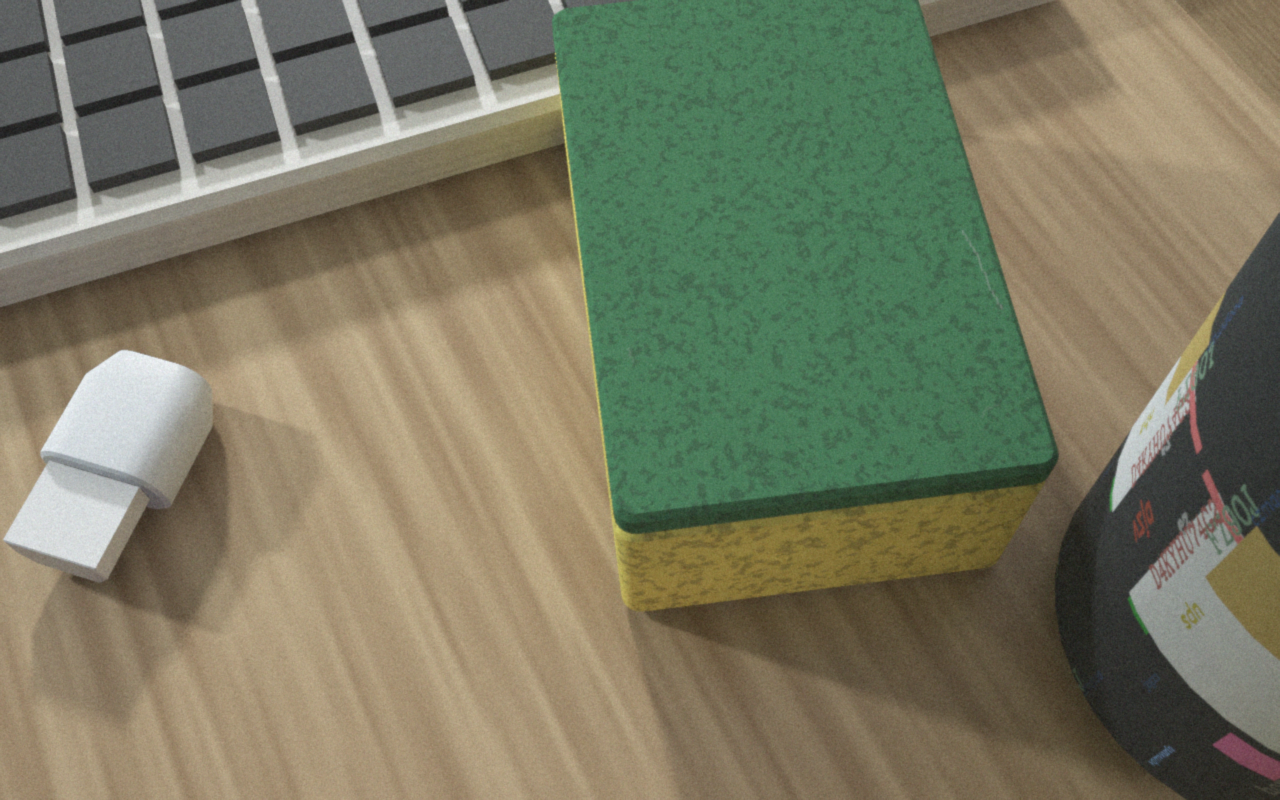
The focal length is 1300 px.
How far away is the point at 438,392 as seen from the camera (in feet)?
0.766

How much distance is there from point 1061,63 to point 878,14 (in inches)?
2.56

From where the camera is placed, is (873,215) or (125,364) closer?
(873,215)

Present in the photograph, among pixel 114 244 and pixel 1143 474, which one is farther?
pixel 114 244

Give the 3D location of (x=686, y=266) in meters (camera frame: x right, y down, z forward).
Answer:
(0.007, -0.020, 0.197)

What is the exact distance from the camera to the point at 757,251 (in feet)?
0.651

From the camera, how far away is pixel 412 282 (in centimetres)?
24.5

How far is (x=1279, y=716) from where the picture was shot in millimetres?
157

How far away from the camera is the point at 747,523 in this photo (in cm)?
18.5

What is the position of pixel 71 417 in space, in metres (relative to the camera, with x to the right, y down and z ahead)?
(-0.095, 0.003, 0.217)

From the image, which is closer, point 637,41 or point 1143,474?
point 1143,474

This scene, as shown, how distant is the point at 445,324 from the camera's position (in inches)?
9.45

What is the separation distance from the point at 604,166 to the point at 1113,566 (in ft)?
0.318

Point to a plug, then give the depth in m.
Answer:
(112, 462), 0.213 m

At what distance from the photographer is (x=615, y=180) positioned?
20.5 centimetres

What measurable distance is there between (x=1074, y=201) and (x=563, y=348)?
0.102m

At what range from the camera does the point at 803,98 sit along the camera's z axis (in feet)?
0.697

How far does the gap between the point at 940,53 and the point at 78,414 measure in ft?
0.590
